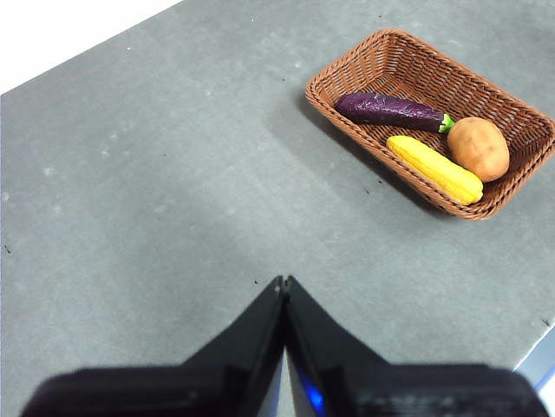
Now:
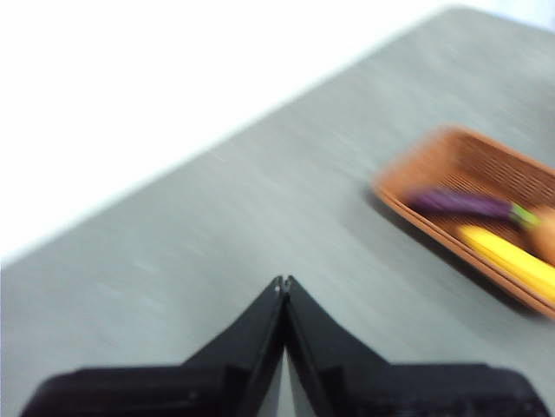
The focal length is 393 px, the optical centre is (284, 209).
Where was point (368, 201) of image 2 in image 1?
[298, 104]
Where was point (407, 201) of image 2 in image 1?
[341, 110]
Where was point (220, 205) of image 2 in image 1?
[134, 104]
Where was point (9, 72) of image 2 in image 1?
out of view
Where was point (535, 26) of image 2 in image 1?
out of view
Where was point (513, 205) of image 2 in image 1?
[442, 115]
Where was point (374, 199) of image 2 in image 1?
[305, 103]
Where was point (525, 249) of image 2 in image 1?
[448, 159]
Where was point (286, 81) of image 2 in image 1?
out of view
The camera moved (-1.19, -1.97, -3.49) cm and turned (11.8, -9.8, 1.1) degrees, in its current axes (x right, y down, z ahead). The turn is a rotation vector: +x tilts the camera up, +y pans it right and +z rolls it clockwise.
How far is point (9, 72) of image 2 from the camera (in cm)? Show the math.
Same point in image 1: out of view, so can't triangulate
Depth by eye ≈ 55.3 cm
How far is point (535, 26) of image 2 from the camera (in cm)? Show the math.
Same point in image 1: out of view, so can't triangulate
Depth by eye ≈ 88.6 cm
